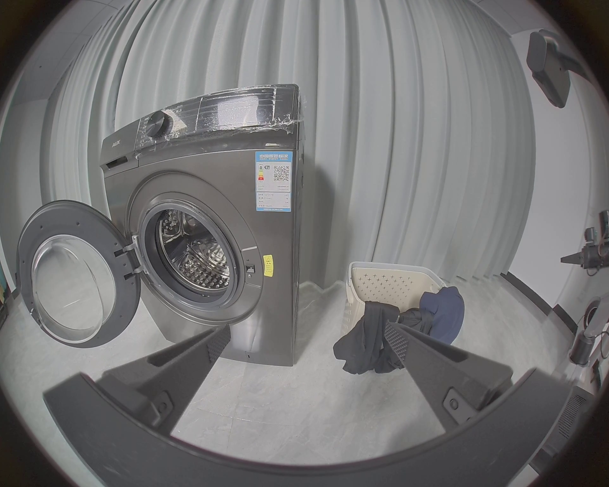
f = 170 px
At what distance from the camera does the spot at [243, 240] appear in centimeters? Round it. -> That's 34 cm.
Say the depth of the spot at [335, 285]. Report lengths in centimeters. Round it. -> The depth is 101 cm.
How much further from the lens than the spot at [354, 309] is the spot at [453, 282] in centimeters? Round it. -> The spot at [453, 282] is 49 cm farther back.
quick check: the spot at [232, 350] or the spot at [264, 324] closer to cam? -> the spot at [264, 324]
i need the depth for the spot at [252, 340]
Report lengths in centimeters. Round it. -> Somewhere near 47 cm.
